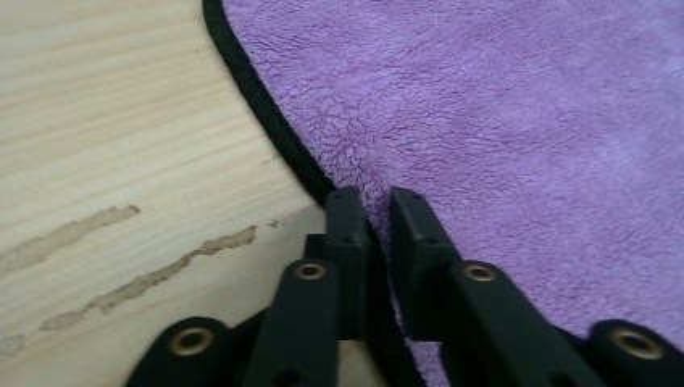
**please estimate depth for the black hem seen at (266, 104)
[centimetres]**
The black hem seen at (266, 104) has a depth from the camera of 13 centimeters.

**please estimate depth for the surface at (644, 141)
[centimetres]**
The surface at (644, 141) has a depth from the camera of 15 centimeters.

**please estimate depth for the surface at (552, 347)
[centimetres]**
The surface at (552, 347) has a depth from the camera of 5 centimeters.

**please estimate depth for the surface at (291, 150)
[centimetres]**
The surface at (291, 150) has a depth from the camera of 13 centimeters.

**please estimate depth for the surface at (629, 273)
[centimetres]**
The surface at (629, 273) has a depth from the camera of 12 centimeters.

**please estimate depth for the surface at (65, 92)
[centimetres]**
The surface at (65, 92) has a depth from the camera of 13 centimeters.

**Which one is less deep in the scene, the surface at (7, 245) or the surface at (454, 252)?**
Comparing how far the surface at (7, 245) and the surface at (454, 252) are from the camera, the nearer is the surface at (454, 252).

